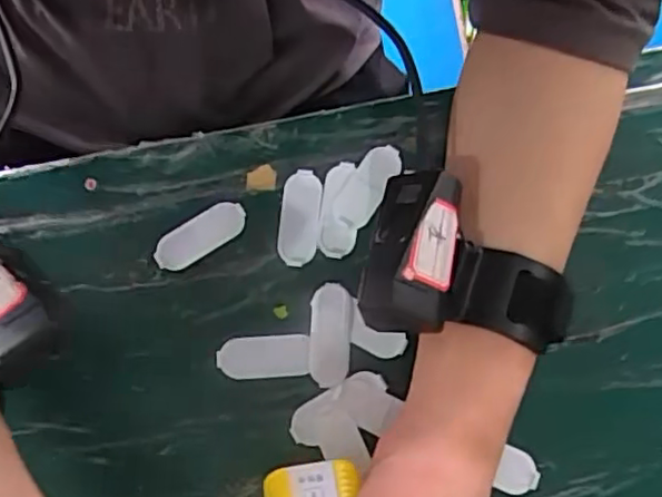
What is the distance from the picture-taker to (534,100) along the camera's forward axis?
31.8cm

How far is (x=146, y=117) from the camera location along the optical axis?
480 mm

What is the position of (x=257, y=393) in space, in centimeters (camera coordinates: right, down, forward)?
(-3.7, 7.2, 35.0)

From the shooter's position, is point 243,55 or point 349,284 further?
point 243,55

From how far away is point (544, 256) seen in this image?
1.012ft

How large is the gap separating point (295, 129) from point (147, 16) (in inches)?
5.87

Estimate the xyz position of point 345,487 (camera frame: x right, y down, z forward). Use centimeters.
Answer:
(0.6, 10.1, 30.1)

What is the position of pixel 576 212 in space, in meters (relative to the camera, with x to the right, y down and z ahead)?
(0.108, -0.016, 0.313)

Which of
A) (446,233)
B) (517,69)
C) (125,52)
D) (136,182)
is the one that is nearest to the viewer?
(446,233)

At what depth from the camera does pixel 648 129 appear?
14.89 inches

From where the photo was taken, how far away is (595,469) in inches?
13.49

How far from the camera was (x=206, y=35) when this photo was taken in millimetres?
463

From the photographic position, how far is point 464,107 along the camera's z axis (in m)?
0.342

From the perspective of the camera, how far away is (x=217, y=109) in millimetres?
494

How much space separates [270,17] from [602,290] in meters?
0.275

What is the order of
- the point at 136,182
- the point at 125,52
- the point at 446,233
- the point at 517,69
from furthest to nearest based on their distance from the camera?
1. the point at 125,52
2. the point at 136,182
3. the point at 517,69
4. the point at 446,233

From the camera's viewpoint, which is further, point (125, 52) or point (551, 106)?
point (125, 52)

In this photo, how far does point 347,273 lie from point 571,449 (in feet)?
0.444

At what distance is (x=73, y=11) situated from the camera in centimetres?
44.6

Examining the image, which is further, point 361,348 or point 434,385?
point 361,348

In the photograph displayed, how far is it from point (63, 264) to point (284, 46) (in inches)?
8.68

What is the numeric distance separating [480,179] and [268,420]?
0.155 meters

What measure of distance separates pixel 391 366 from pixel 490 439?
71 mm
